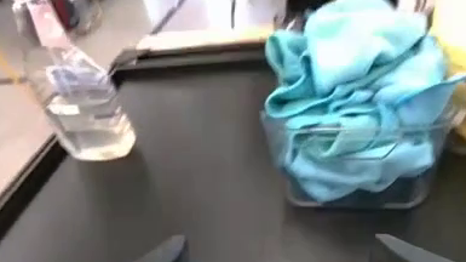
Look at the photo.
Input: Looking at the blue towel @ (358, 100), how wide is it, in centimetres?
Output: Approximately 16.0 centimetres.
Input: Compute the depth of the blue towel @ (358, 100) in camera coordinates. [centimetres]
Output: Approximately 35.2 centimetres.
